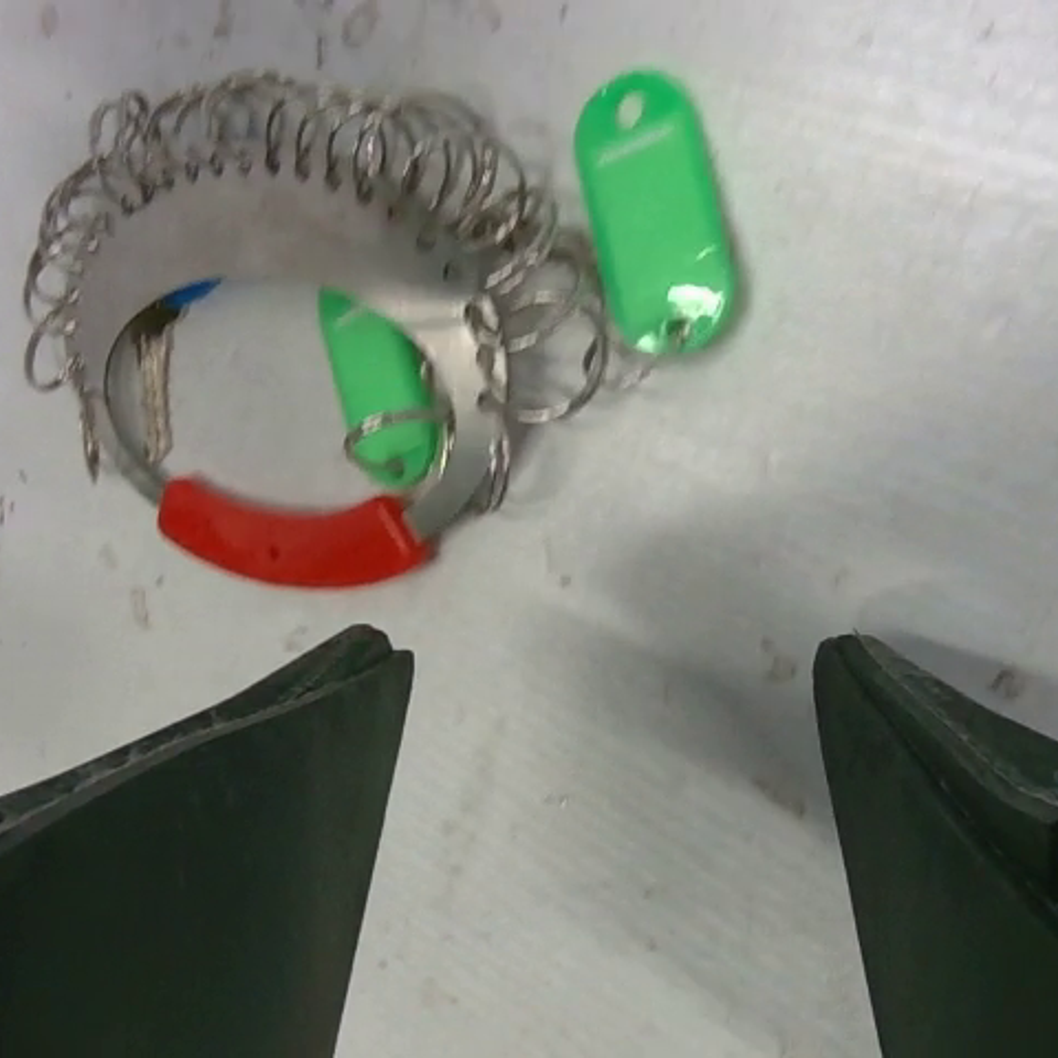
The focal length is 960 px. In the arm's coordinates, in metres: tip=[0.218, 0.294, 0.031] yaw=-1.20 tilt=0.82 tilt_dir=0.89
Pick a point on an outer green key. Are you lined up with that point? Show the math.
Outer green key: pixel (642, 153)
Spot straight below the gripper: (681, 603)
Error right in the image ≈ -0.006 m
Error up in the image ≈ 0.078 m
Image right, in the arm's axes = (cos(yaw), sin(yaw)) = (cos(-1.20), sin(-1.20)) = (0.362, -0.932)
Image up, in the arm's axes = (-sin(yaw), cos(yaw)) = (0.932, 0.362)
Move = error right × image right + error up × image up = -0.006 × (0.362, -0.932) + 0.078 × (0.932, 0.362) = (0.071, 0.034) m
New position = tip + move = (0.218, 0.294) + (0.071, 0.034) = (0.289, 0.328) m
Distance to move = √(0.071² + 0.034²) = 0.079 m
Lined up (within 0.02 m)? 0.079 ≥ 0.02, so no
